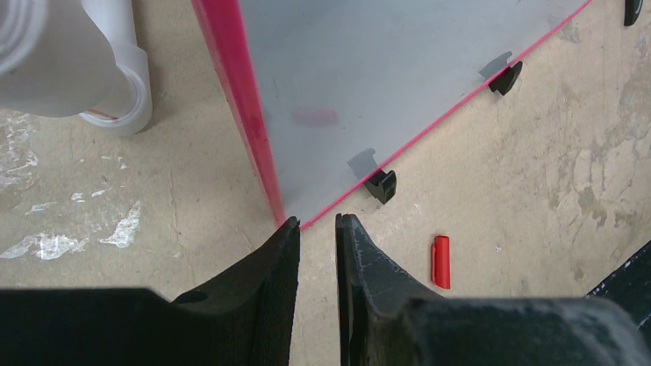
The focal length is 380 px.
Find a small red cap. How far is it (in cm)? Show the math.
Location: (440, 261)
Edges: (439, 234), (439, 287)
Apparent size = 287 - 234 = 53 px
Real size ≈ 4.2 cm
Depth = focal length * real size / apparent size = 380 * 4.2 / 53 = 30.1 cm
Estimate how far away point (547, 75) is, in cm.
36.2
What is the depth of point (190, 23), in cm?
24.7
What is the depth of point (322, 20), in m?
0.091
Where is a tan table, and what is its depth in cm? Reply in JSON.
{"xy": [580, 147], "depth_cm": 37.6}
